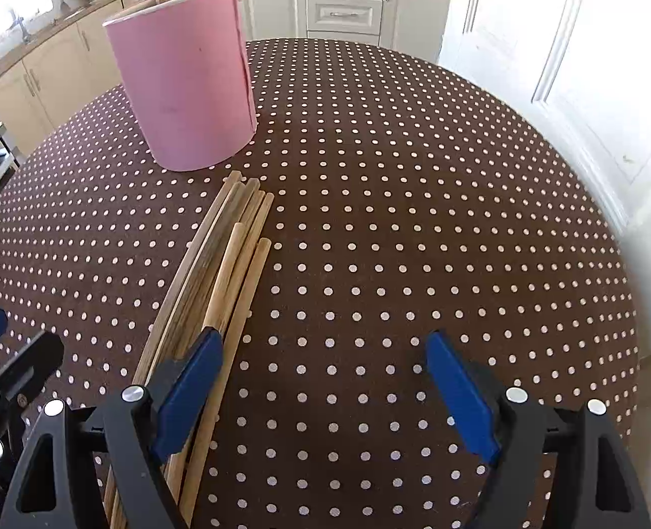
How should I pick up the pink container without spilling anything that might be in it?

Grip it gently around its sides and keep it upright as you lift it.

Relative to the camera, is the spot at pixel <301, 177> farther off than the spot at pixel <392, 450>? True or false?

True

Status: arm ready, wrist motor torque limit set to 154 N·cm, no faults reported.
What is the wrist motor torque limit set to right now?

The wrist motor torque limit is set to 154 N·cm.

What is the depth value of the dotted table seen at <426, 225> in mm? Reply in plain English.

From the lens, the dotted table seen at <426, 225> is about 160 millimeters away.

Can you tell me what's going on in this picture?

A gripper with blue pads is positioned over a round table covered in a brown cloth with white polka dots. A bundle of thin, light-coloured sticks lies on the table near a pink, cup-like container. Pale cabinets and a white panelled surface can be seen in the background.

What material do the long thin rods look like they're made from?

They look like they're made of wood.

